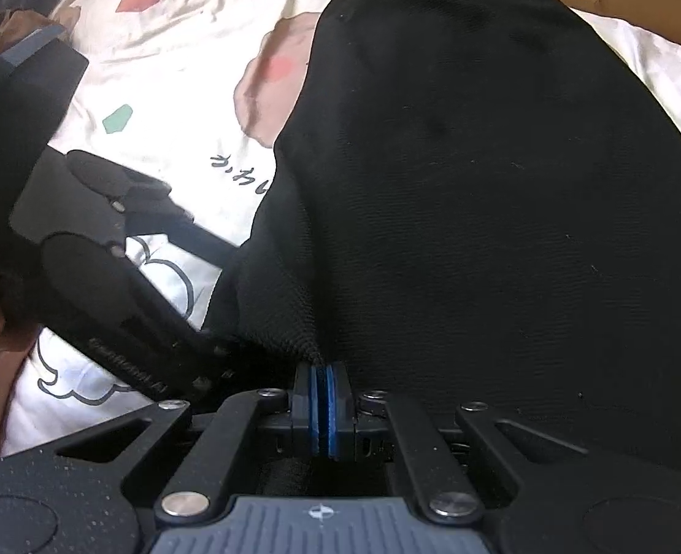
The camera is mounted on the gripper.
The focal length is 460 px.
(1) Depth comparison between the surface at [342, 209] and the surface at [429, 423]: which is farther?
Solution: the surface at [342, 209]
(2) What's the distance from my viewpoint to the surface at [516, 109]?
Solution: about 27.8 cm
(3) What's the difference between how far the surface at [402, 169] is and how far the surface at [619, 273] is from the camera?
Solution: about 5.9 cm
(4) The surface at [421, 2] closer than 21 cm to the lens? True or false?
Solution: false
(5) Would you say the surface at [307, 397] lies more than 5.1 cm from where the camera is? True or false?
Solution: true
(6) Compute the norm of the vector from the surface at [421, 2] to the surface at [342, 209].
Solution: about 22.0 cm
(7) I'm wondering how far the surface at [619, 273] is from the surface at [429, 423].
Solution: about 18.9 cm
